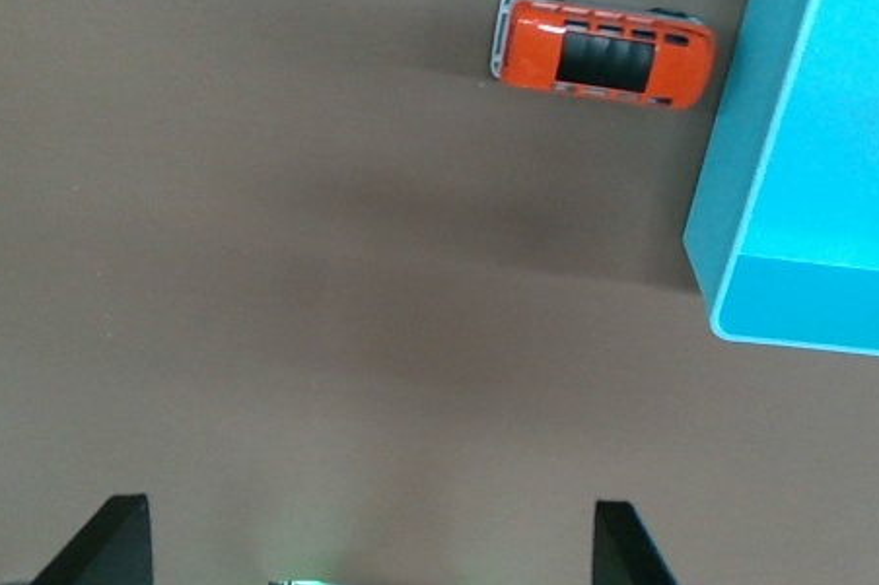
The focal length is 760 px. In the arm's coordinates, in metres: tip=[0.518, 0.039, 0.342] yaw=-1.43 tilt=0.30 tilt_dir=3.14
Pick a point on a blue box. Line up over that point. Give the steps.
Blue box: at (866, 218)
Spot straight below the gripper: (429, 123)
Gap right in the picture: about 0.286 m
Gap up in the picture: about -0.064 m
Picture right, in the arm's axes = (cos(yaw), sin(yaw)) = (cos(-1.43), sin(-1.43)) = (0.140, -0.990)
Picture up, in the arm's axes = (-sin(yaw), cos(yaw)) = (0.990, 0.140)
Move = gap right * picture right + gap up * picture up = 0.286 * (0.140, -0.990) + (-0.064) * (0.990, 0.140) = (-0.023, -0.292) m
Target = tip + move = (0.518, 0.039) + (-0.023, -0.292) = (0.495, -0.253) m
Length of the move = sqrt((-0.023)^2 + (-0.292)^2) = 0.293 m
Lined up to begin with (within 0.02 m)? 0.293 >= 0.02, so no
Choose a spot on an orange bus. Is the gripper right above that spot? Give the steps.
Orange bus: at (632, 57)
Spot straight below the gripper: (429, 123)
Gap right in the picture: about 0.110 m
Gap up in the picture: about 0.050 m
Picture right, in the arm's axes = (cos(yaw), sin(yaw)) = (cos(-1.43), sin(-1.43)) = (0.140, -0.990)
Picture up, in the arm's axes = (-sin(yaw), cos(yaw)) = (0.990, 0.140)
Move = gap right * picture right + gap up * picture up = 0.110 * (0.140, -0.990) + 0.050 * (0.990, 0.140) = (0.065, -0.102) m
Target = tip + move = (0.518, 0.039) + (0.065, -0.102) = (0.583, -0.063) m
Length of the move = sqrt(0.065^2 + (-0.102)^2) = 0.121 m
Lined up (within 0.02 m)? 0.121 >= 0.02, so no
